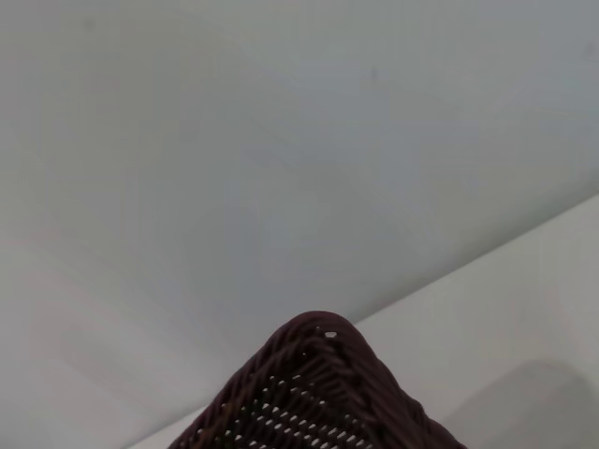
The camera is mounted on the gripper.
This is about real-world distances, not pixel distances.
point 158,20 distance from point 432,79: 0.157 m.
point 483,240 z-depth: 0.409 m.
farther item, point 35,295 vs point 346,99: Point 35,295.
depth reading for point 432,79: 0.328 m.
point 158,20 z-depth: 0.314 m.
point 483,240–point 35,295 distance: 0.361 m.
